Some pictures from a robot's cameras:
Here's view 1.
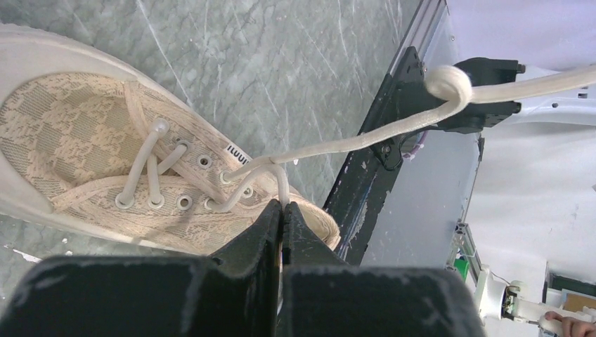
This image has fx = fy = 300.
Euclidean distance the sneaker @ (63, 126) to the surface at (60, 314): 5.8 inches
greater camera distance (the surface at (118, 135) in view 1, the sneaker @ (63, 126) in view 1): the surface at (118, 135) in view 1
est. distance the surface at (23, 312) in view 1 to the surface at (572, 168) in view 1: 57.1 inches
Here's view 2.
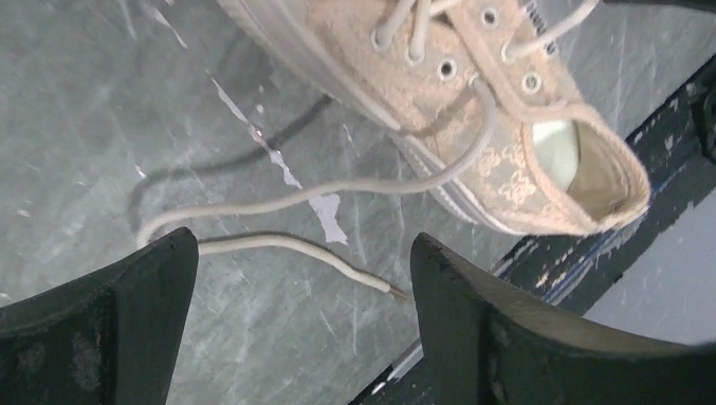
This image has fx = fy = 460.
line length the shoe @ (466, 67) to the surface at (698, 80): 11.1 inches
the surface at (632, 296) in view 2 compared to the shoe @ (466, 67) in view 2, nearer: the shoe @ (466, 67) in view 2
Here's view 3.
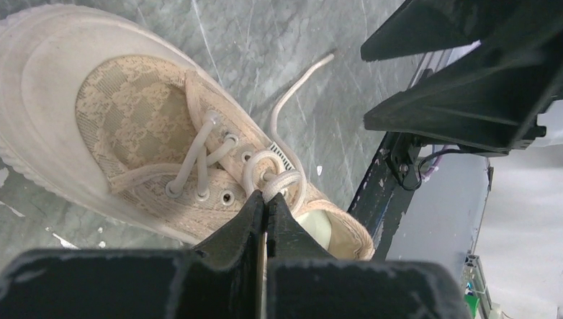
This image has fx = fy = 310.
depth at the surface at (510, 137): 6.5 inches
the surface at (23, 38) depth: 4.5 inches
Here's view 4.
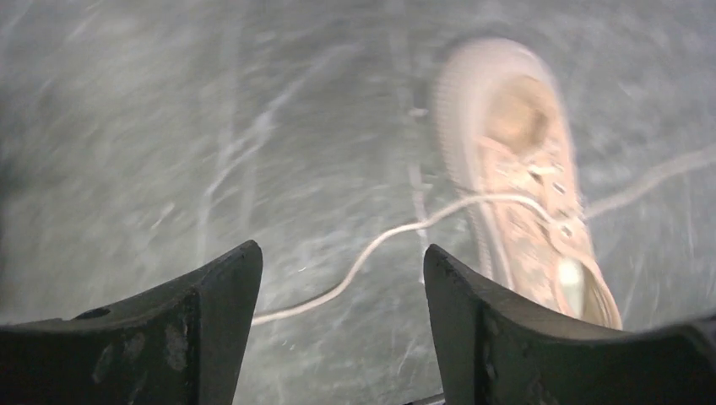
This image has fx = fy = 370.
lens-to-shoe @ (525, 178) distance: 10.4 inches
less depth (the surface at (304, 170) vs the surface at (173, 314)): the surface at (173, 314)
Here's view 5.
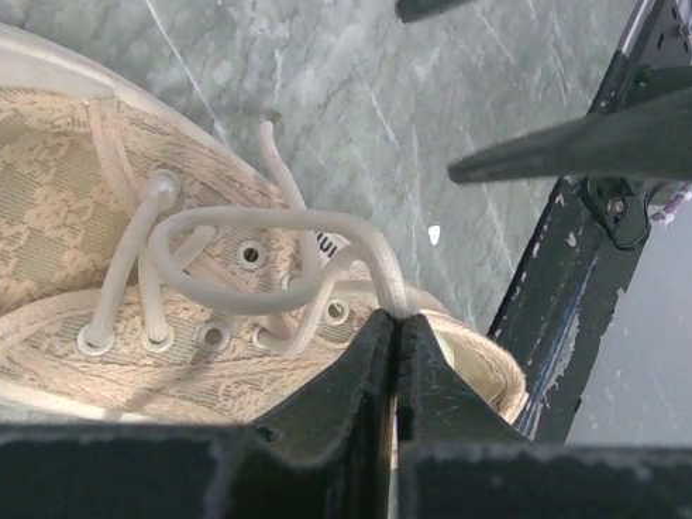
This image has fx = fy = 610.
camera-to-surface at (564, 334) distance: 15.6 inches
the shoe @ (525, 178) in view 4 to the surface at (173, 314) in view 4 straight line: 9.8 inches
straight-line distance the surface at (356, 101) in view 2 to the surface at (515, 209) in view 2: 3.6 inches
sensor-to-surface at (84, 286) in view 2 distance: 3.6 inches
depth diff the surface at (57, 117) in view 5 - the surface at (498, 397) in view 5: -2.9 inches
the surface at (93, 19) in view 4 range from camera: 9.4 inches
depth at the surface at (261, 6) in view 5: 9.6 inches
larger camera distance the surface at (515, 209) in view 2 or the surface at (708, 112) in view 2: the surface at (708, 112) in view 2
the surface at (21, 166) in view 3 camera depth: 5.1 inches
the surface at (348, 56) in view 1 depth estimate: 14.7 inches
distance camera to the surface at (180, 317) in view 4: 3.2 inches
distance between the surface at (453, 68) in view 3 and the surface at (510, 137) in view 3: 2.1 inches
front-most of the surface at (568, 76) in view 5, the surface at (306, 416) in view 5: the surface at (306, 416) in view 5
